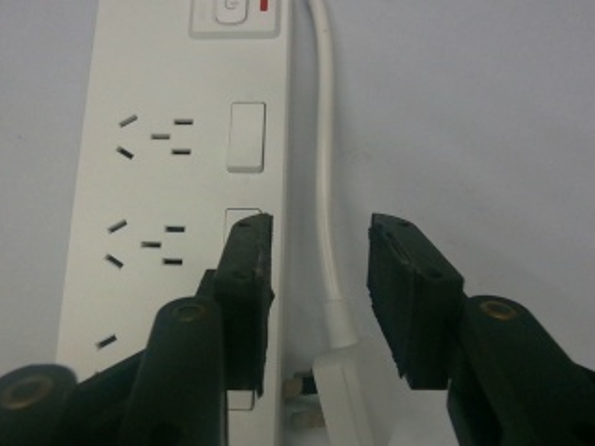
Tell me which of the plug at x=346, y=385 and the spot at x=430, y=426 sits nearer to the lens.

The plug at x=346, y=385.

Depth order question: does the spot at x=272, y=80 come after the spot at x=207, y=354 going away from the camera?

Yes.

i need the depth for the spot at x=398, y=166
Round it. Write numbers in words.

Eighteen centimetres.

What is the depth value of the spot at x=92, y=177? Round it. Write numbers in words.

Sixteen centimetres.

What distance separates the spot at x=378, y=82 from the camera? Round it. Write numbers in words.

Nineteen centimetres.

